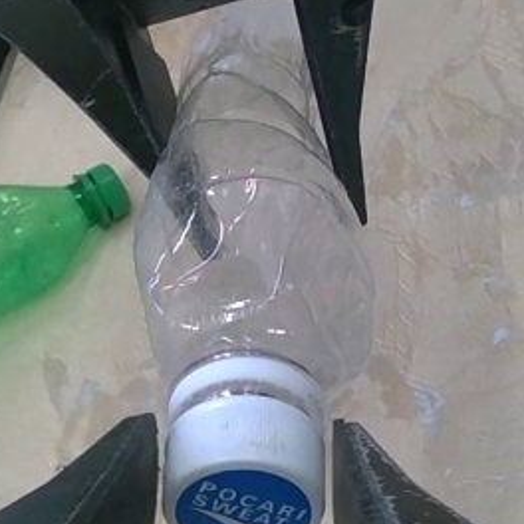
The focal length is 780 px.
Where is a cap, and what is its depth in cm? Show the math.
Location: (102, 195)
Endpoints: (88, 171), (116, 221)
Span in pixels = sqrt((116 - 88)^2 + (221 - 171)^2) = 57 px
Real span: about 3.0 cm
Distance = focal length * real span / span in pixels = 780 * 3.0 / 57 = 41.1 cm
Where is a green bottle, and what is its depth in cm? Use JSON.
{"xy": [4, 245], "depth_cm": 39.3}
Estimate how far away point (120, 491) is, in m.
0.111
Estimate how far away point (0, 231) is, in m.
0.391
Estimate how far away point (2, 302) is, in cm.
40.5
